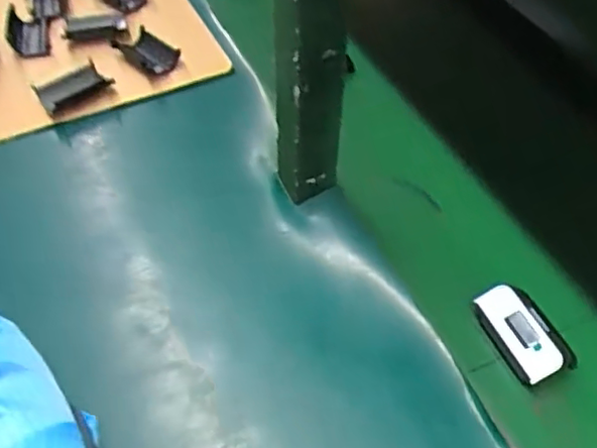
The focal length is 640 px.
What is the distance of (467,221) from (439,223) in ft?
0.088

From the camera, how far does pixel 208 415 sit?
0.452m

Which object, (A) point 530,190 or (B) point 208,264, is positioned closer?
(B) point 208,264

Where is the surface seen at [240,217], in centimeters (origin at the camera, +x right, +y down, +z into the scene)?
(-5.2, -0.6, 57.3)

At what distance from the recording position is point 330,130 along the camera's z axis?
0.530 m

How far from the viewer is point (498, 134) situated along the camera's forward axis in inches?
39.29

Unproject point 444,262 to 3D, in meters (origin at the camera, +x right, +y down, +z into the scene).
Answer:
(0.126, 0.034, 0.550)

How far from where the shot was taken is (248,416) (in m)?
0.452

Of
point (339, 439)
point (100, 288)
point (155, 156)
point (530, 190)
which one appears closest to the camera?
point (339, 439)

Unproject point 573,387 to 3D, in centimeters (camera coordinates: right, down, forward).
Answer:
(20.3, 12.1, 47.1)

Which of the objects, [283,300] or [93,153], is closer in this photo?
[283,300]

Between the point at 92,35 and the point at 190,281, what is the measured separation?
1.172 feet

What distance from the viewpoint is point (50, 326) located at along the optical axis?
50.6cm

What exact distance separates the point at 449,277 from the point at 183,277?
226mm

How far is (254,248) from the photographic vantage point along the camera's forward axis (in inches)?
21.41

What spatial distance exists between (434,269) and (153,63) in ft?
1.270

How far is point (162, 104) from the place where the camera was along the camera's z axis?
67.9cm

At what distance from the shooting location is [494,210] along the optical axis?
1.792 feet

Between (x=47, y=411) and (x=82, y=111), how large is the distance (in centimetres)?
39.9

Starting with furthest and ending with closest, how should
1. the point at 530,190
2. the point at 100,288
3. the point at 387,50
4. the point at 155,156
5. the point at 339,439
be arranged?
the point at 387,50, the point at 530,190, the point at 155,156, the point at 100,288, the point at 339,439

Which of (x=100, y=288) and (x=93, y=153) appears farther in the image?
(x=93, y=153)

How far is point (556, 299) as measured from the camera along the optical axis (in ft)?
1.657

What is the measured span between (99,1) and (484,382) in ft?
2.183
